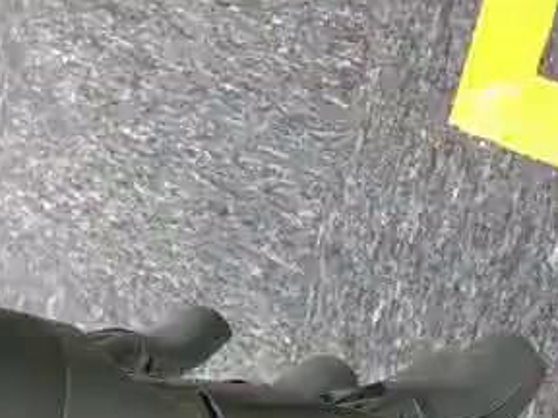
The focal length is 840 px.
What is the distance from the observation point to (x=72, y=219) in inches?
39.31

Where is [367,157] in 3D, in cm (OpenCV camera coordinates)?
(7.9, -4.7, 74.5)

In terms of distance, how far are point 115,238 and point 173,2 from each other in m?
0.272

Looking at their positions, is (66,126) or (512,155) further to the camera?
(66,126)

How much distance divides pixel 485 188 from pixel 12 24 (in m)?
0.664

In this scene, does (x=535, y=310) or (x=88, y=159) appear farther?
(x=88, y=159)

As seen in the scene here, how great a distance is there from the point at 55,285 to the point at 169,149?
25.5 cm

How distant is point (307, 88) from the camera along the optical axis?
780mm

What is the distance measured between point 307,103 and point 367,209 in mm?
117

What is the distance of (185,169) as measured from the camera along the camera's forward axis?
88.2 cm

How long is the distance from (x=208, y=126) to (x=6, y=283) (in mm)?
403

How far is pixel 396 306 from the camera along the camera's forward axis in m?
0.739

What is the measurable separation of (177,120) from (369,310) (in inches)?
11.51

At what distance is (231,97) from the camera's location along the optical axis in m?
0.839

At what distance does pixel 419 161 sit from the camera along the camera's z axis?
0.713m

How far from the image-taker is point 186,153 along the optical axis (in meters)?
0.880

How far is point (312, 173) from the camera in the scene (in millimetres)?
782

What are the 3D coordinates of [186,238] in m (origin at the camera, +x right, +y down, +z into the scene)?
(-0.095, 0.030, 0.889)

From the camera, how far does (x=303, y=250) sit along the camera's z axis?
0.795 m

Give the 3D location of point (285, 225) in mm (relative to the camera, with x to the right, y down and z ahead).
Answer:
(7, 15, 806)
